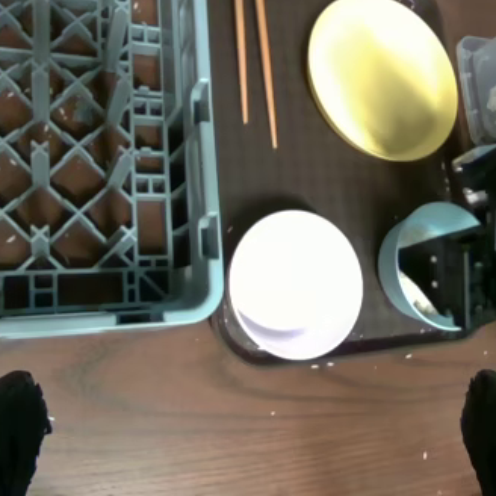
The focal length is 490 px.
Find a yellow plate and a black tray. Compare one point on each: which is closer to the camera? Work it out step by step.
Yellow plate: pixel (380, 65), depth ~ 52.4 cm
Black tray: pixel (312, 176), depth ~ 47.2 cm
Compare the depths: 47.2 < 52.4
Closer: black tray
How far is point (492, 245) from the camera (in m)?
0.35
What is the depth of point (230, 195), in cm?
43.8
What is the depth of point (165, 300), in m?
0.39
